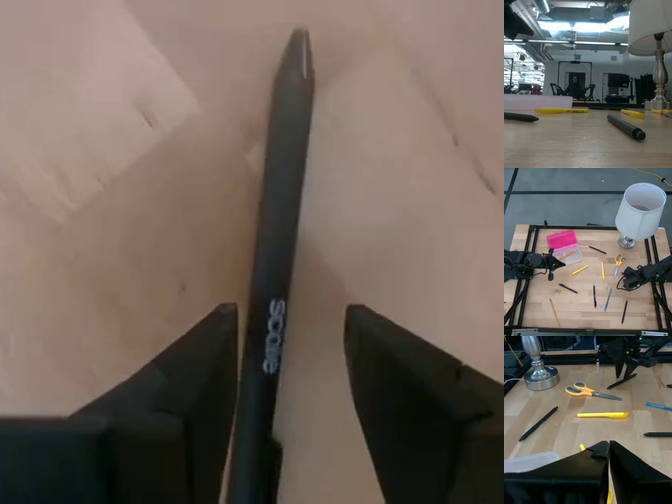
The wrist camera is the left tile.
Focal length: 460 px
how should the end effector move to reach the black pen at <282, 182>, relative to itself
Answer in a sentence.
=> Seen from the gripper's frame, the fingertips reach the black pen at <282, 182> by moving 0.4 cm to the left, 3.3 cm up and 0.6 cm forward.
